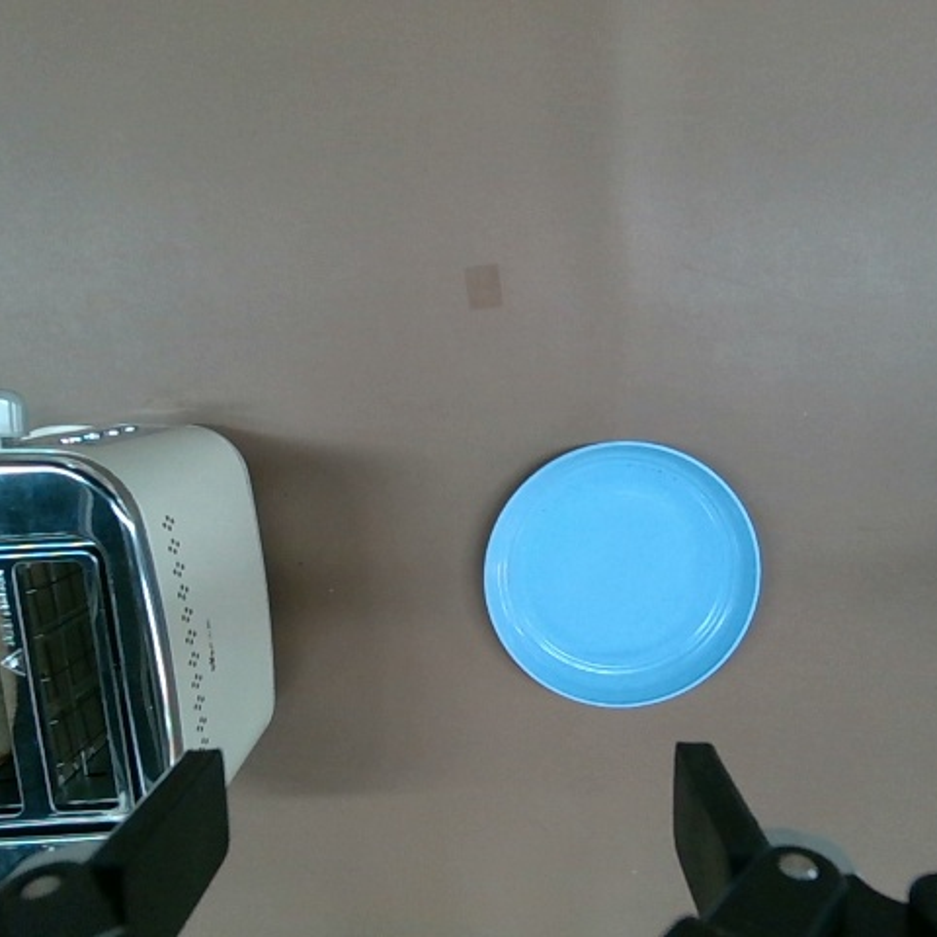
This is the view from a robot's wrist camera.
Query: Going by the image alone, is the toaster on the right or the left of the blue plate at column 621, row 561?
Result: left
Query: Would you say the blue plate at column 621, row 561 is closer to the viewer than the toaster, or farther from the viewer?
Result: farther
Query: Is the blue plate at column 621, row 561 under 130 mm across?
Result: no
